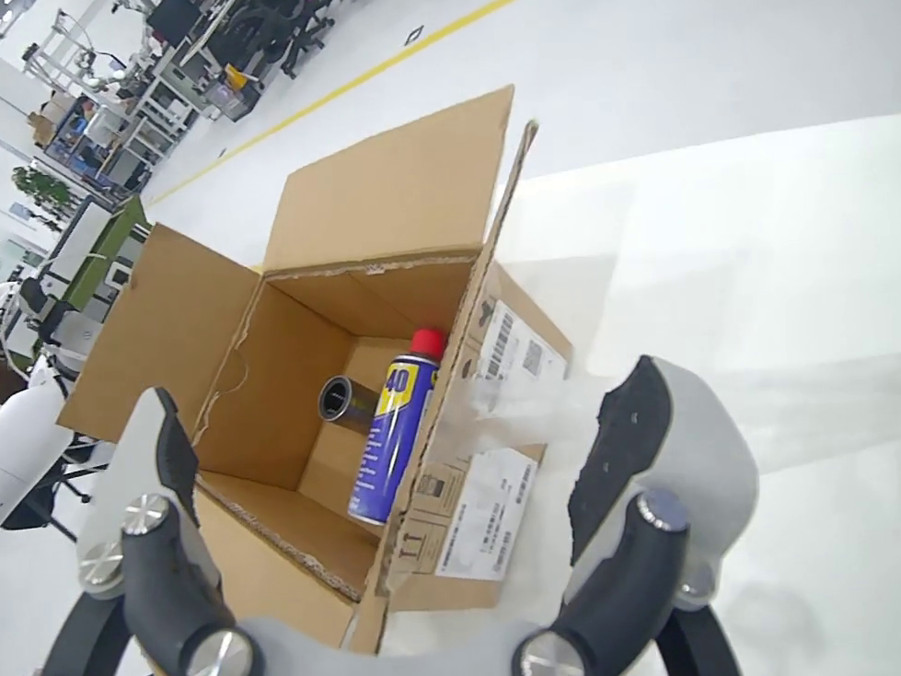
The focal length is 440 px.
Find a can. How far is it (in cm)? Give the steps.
Position in the image: (406, 392)
Edge pixels: (363, 520), (426, 331)
Size in the image = √((426 − 363)² + (520 − 331)²) = 199 px
Actual size ≈ 19.2 cm
Distance from the camera = focal length × actual size ÷ size in the image = 440 × 19.2 ÷ 199 = 42.5 cm
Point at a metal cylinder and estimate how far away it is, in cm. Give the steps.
Position in the image: (344, 402)
Edge pixels: (339, 425), (355, 382)
Size in the image = √((355 − 339)² + (425 − 382)²) = 46 px
Actual size ≈ 4.7 cm
Distance from the camera = focal length × actual size ÷ size in the image = 440 × 4.7 ÷ 46 = 45.0 cm
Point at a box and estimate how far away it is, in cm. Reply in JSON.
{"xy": [381, 248], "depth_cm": 35.6}
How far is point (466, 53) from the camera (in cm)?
213.1
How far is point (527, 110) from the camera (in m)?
1.636
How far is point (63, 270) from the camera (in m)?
1.670
